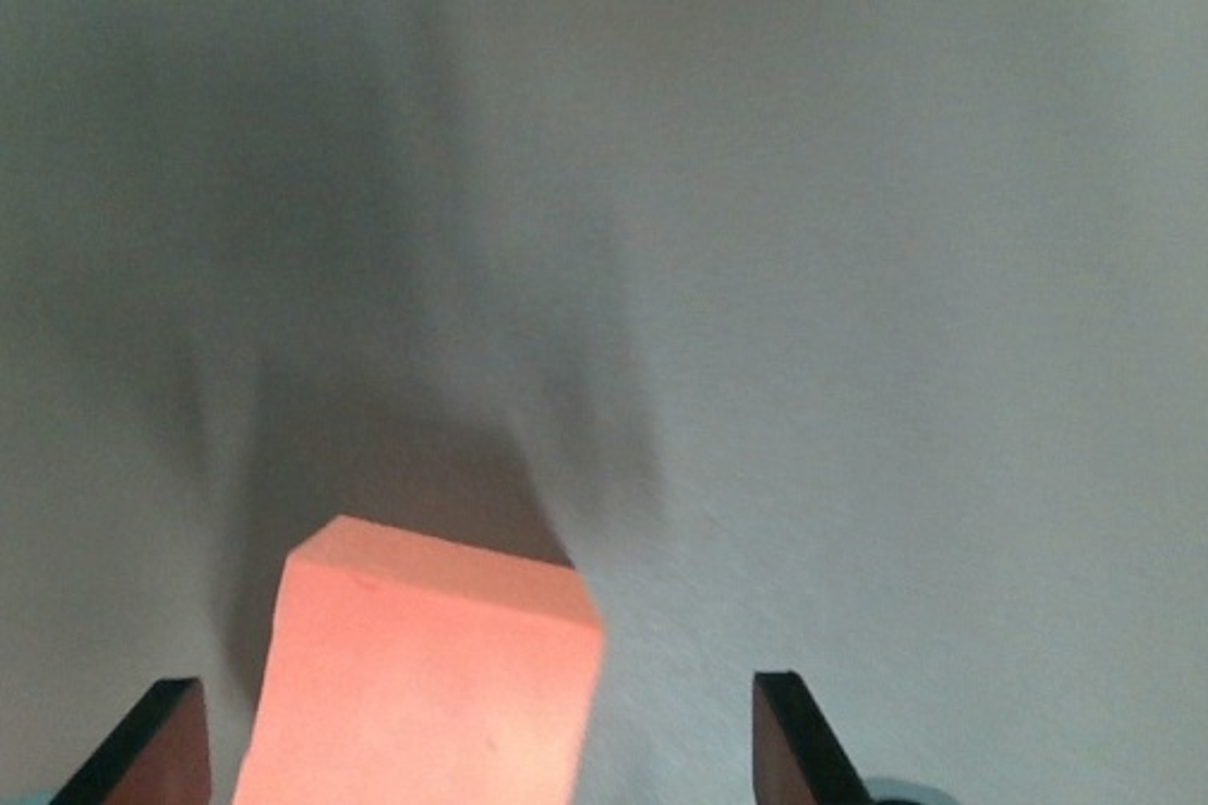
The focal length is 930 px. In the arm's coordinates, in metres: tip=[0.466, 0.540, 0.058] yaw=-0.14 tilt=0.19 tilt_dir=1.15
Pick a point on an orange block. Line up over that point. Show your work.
Orange block: at (406, 782)
Going straight down, the gripper lands at: (480, 686)
Gap right in the image ≈ -0.013 m
Gap up in the image ≈ -0.015 m
Image right, in the arm's axes = (cos(yaw), sin(yaw)) = (cos(-0.14), sin(-0.14)) = (0.990, -0.140)
Image up, in the arm's axes = (-sin(yaw), cos(yaw)) = (0.140, 0.990)
Move = gap right × image right + gap up × image up = -0.013 × (0.990, -0.140) + (-0.015) × (0.140, 0.990) = (-0.015, -0.013) m
New position = tip + move = (0.466, 0.540) + (-0.015, -0.013) = (0.451, 0.527) m
Distance to move = √((-0.015)² + (-0.013)²) = 0.01985 m
Already lined up (within 0.02 m)? 0.01985 < 0.02, so yes
